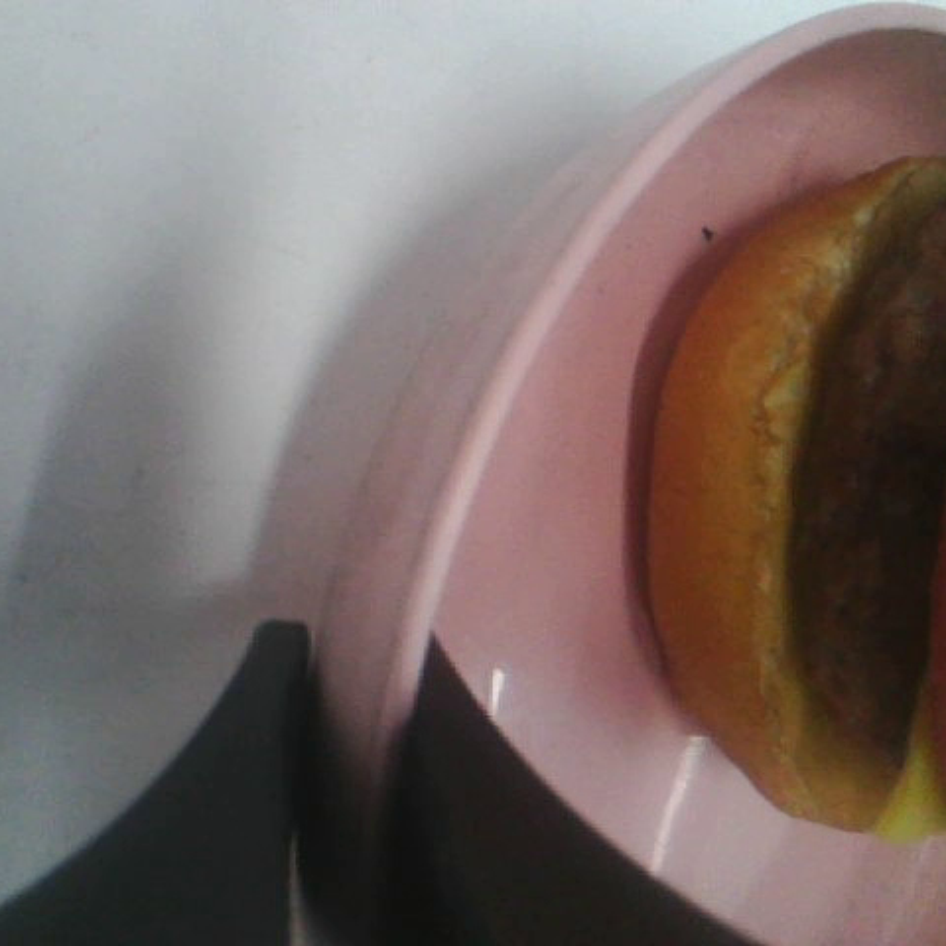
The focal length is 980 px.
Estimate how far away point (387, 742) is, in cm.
8.9
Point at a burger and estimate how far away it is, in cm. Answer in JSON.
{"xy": [812, 495], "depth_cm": 12.0}
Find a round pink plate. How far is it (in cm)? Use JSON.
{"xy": [497, 495], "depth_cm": 12.5}
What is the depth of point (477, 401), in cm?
9.1
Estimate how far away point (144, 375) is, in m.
0.128
